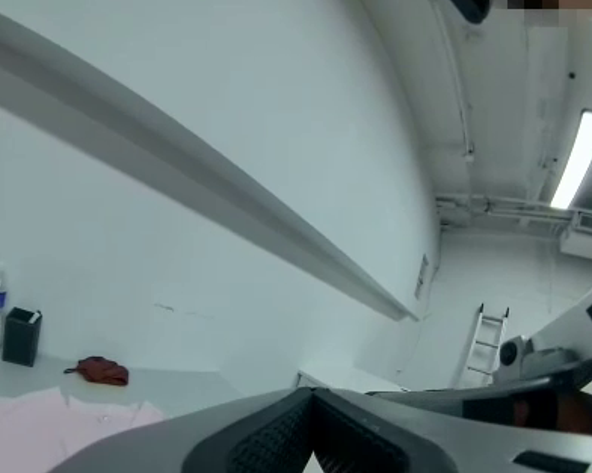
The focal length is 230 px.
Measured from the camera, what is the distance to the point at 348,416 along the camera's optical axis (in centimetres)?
6.9

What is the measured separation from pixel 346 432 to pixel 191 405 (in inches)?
27.30

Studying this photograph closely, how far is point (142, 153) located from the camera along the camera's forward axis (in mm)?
628

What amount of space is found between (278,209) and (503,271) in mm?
3469

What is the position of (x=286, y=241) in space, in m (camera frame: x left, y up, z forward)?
(0.047, -0.020, 1.087)

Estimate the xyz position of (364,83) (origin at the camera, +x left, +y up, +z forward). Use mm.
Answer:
(-399, 942, 1271)

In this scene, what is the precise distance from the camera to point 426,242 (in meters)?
2.613

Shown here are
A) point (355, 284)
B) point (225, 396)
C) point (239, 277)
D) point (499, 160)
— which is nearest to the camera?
point (225, 396)

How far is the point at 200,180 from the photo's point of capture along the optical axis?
77.4cm

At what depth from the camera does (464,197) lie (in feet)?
8.523

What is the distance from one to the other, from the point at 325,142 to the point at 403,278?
1.575m

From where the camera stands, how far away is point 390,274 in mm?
1716

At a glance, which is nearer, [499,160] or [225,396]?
[225,396]

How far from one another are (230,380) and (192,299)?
43.1 centimetres

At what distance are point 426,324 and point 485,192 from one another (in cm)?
198.5

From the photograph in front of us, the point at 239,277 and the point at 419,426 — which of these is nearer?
the point at 419,426

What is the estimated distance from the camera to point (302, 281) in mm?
1193

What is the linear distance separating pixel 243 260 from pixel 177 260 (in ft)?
0.891

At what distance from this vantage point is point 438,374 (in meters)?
2.407

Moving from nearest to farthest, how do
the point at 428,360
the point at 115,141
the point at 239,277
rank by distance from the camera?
the point at 115,141 → the point at 239,277 → the point at 428,360

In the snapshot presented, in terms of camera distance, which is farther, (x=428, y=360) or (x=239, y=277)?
(x=428, y=360)

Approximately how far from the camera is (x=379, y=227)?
149.4 centimetres

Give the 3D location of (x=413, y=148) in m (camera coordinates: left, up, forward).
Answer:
(-1.073, 0.853, 1.981)
